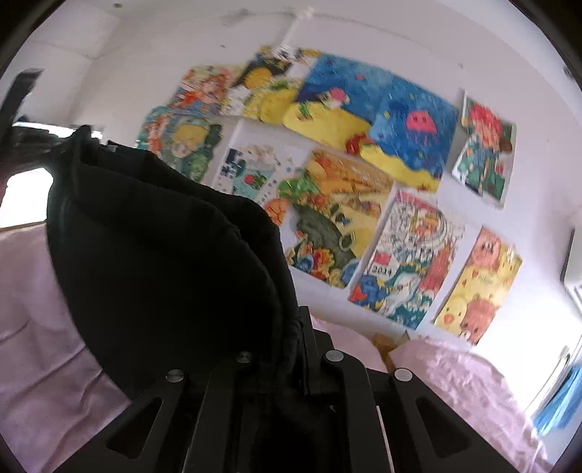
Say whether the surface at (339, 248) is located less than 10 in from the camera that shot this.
No.
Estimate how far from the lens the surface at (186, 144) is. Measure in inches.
29.6 in.
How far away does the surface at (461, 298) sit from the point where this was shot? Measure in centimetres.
58.1 cm.
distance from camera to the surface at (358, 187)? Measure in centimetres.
63.8 cm.
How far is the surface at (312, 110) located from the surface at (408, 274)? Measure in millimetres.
591 mm.
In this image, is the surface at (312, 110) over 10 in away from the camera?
Yes.
